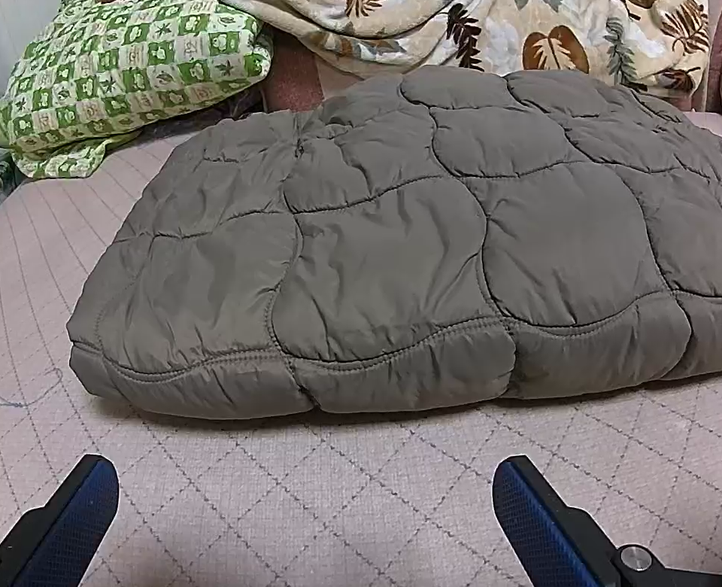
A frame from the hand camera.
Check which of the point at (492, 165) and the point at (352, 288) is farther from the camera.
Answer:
the point at (492, 165)
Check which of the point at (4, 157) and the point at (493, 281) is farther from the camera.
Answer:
the point at (4, 157)
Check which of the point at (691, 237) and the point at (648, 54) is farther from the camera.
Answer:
the point at (648, 54)
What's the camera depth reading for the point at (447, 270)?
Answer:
roughly 20.3 cm
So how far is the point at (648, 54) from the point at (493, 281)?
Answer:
roughly 70.7 cm
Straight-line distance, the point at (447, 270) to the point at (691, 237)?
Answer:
roughly 14.6 cm
